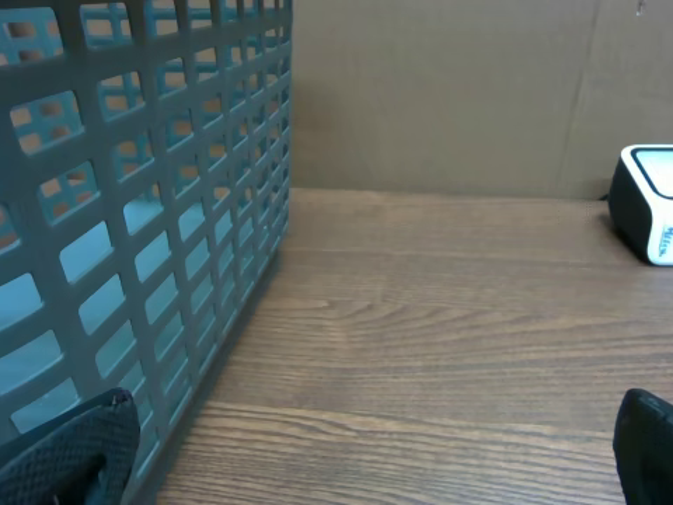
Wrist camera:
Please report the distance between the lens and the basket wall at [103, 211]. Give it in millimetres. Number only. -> 167
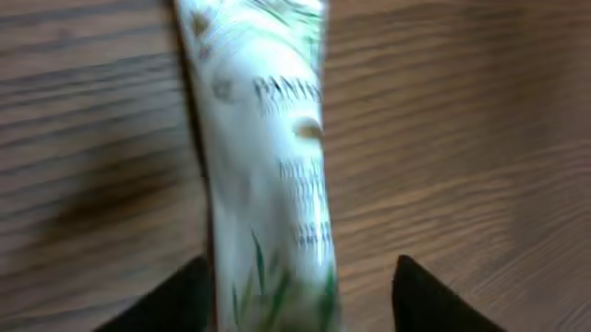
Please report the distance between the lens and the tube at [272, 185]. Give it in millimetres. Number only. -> 111
